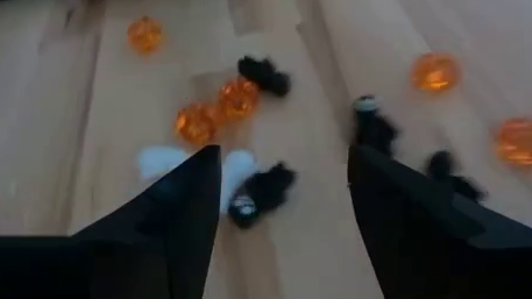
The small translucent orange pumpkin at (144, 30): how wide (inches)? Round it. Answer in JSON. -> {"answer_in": 1}
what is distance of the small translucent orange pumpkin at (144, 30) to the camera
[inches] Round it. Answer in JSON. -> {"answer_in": 10}
